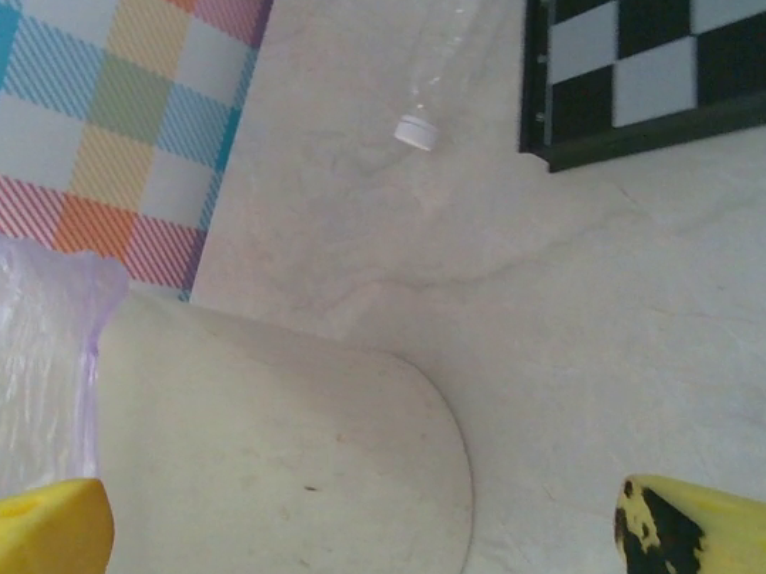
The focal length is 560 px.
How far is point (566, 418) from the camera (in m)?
0.342
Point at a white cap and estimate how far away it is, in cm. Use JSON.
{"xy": [414, 131], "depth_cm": 45.0}
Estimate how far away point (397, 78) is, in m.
0.510
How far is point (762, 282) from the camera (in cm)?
28.0
